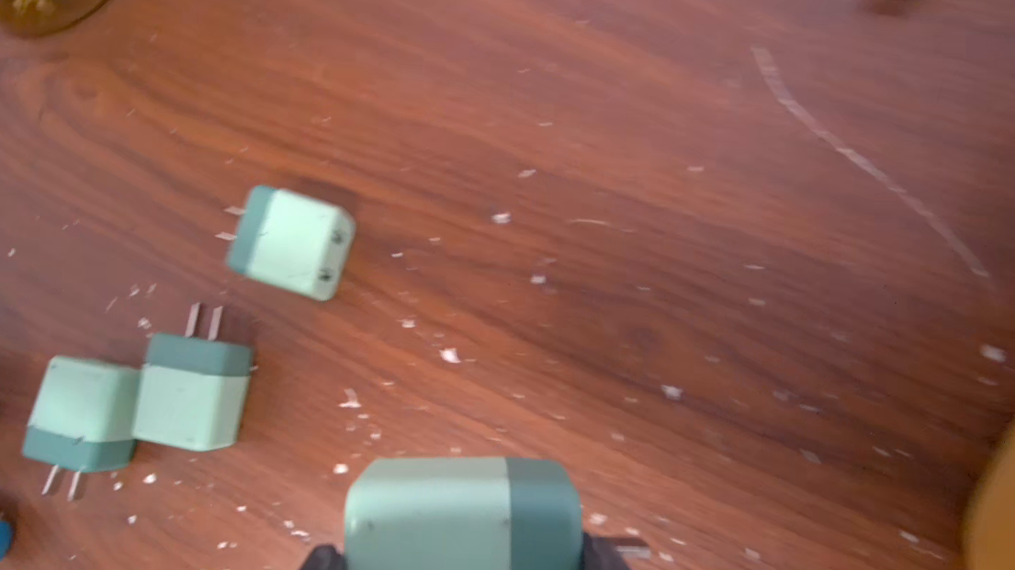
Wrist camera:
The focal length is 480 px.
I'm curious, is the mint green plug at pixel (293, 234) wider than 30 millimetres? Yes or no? Yes.
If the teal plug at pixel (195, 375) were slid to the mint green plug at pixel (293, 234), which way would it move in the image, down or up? Up.
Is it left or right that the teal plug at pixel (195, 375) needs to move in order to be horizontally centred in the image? Right.
